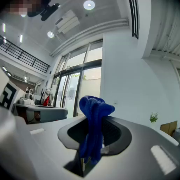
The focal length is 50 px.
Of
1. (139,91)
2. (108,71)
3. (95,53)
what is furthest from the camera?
(95,53)

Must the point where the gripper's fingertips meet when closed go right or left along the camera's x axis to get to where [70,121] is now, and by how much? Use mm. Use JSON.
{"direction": "left", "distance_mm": 35}

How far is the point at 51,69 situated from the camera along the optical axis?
342.8cm

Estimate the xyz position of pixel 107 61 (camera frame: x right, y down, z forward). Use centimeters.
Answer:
(48.4, -81.0, 134.6)

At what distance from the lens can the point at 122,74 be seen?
41.79 inches

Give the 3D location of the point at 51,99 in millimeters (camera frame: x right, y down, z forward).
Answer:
(-2088, 506, 2568)

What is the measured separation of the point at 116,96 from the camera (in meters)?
1.034

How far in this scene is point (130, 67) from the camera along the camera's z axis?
0.997 metres

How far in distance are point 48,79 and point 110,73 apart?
3936mm

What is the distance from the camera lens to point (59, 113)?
12.4cm

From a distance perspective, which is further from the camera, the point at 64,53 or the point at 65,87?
the point at 64,53

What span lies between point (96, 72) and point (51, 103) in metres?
2.743

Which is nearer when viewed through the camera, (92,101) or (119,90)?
(92,101)

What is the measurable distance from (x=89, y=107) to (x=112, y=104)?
1.093 m

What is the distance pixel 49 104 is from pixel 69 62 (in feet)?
8.726

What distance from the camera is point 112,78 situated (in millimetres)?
1178

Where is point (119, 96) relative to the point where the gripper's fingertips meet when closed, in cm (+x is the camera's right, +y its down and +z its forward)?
(60.9, 9.0, 90.2)

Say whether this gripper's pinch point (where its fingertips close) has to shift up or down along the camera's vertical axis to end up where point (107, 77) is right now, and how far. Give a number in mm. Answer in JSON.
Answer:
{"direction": "up", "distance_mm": 369}

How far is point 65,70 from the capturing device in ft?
9.118

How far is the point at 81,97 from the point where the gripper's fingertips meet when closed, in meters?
1.843

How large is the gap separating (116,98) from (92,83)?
1.009 metres

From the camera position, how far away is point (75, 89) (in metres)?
2.099

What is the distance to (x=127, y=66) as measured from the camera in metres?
1.036

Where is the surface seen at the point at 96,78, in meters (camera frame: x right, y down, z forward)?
(0.207, -0.380, 1.777)

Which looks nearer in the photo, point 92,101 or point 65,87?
point 92,101

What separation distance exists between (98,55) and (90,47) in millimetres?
1100

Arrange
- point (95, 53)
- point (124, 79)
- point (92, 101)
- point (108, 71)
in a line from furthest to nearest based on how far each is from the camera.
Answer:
point (95, 53) > point (108, 71) > point (124, 79) > point (92, 101)
